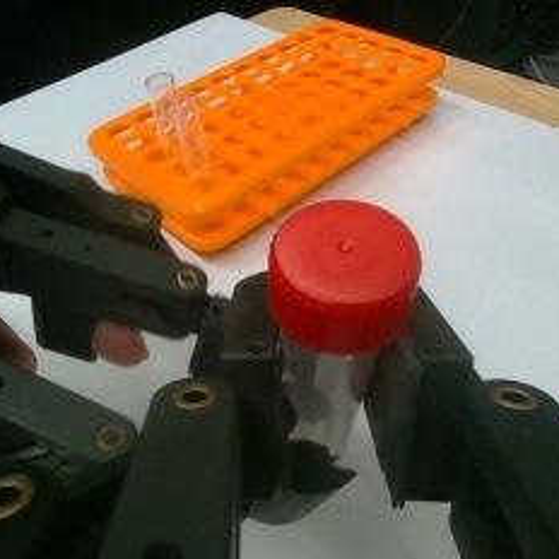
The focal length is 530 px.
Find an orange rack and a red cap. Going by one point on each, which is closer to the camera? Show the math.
Orange rack: pixel (319, 95), depth: about 36.0 cm
Red cap: pixel (345, 256), depth: about 7.3 cm
Depths: 7.3 < 36.0
Closer: red cap
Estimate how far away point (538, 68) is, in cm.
169.9
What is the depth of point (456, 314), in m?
0.28
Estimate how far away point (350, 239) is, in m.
0.07
